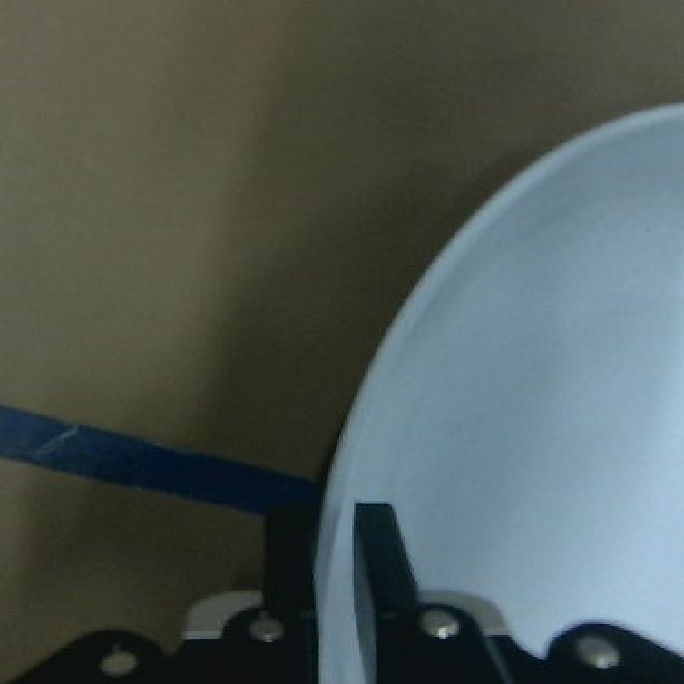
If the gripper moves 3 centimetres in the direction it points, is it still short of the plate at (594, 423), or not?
yes
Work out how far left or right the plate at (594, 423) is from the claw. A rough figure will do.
right by 7 centimetres
